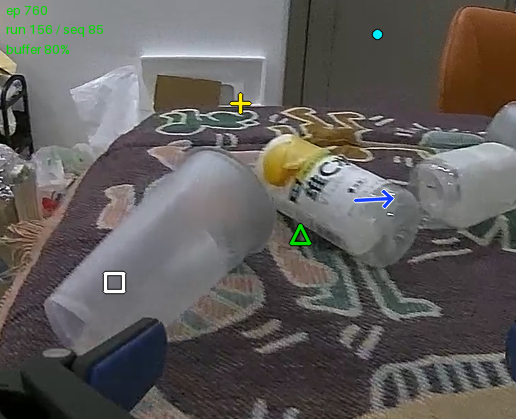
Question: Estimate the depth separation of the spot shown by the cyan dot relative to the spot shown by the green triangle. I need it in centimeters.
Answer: The spot shown by the cyan dot sits 137.9 cm further back.

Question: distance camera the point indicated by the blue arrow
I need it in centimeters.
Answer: The point indicated by the blue arrow sits about 35.7 cm away.

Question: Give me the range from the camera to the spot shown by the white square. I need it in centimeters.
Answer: It's 27.5 cm away.

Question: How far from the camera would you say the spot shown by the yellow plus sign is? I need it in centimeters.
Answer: I'd say 185.5 cm.

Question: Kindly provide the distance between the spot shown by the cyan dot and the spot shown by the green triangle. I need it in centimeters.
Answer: Best guess: 158.0 cm.

